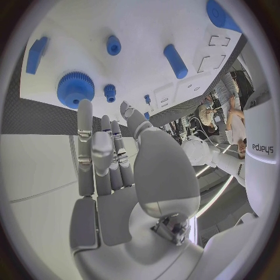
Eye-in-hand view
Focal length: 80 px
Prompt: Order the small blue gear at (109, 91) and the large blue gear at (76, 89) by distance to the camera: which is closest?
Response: The large blue gear

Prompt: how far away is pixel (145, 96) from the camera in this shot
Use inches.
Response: 7.8 in

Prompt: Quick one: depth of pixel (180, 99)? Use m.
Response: 0.264 m

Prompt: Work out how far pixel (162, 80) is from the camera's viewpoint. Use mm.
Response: 156 mm

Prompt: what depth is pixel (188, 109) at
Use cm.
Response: 44.9 cm

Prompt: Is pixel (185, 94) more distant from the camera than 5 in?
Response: Yes

